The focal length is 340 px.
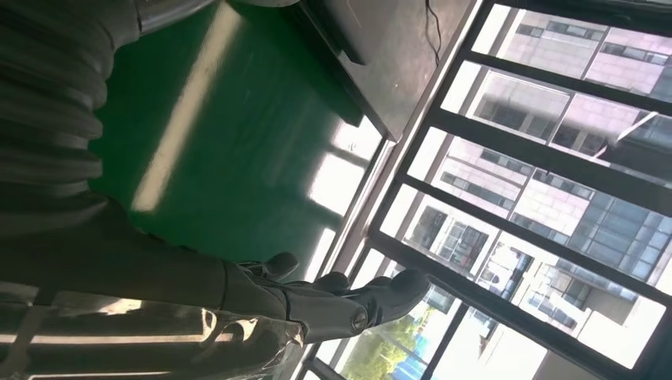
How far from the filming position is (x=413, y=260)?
94.35 inches

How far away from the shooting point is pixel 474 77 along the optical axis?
7.842 feet

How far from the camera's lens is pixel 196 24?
0.957 ft

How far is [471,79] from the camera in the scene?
239.2cm

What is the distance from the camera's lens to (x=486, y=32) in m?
2.391

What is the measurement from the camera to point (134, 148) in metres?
0.294
